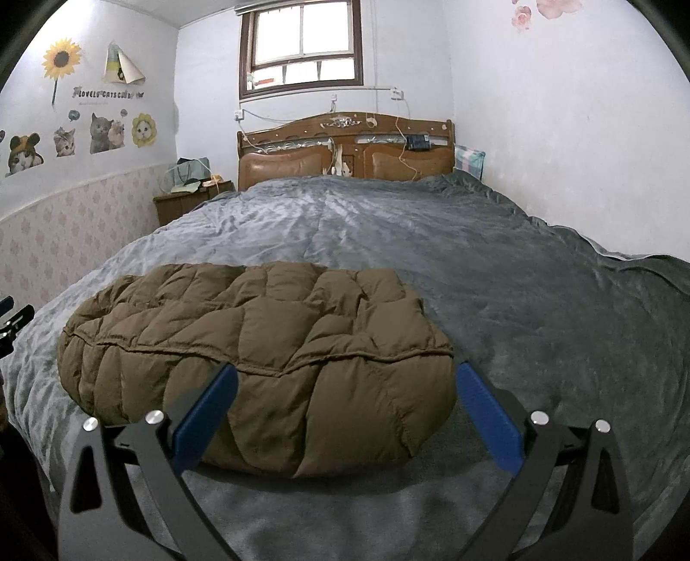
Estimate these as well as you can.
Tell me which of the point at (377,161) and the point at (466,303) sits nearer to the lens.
point at (466,303)
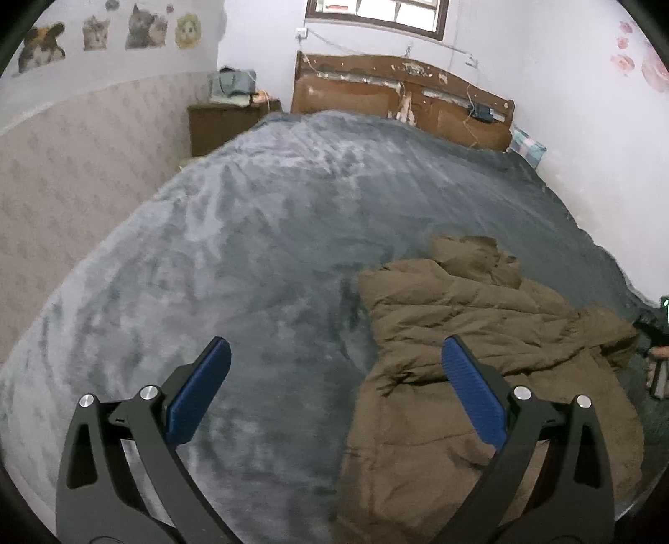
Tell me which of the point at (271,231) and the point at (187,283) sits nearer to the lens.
point at (187,283)
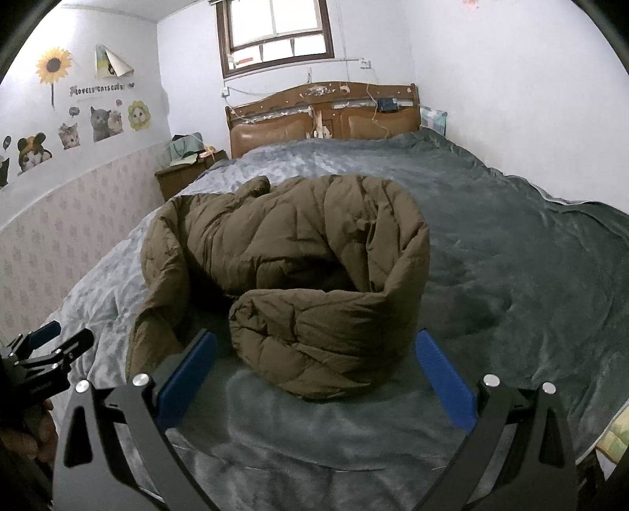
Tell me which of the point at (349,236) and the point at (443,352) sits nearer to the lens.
point at (443,352)
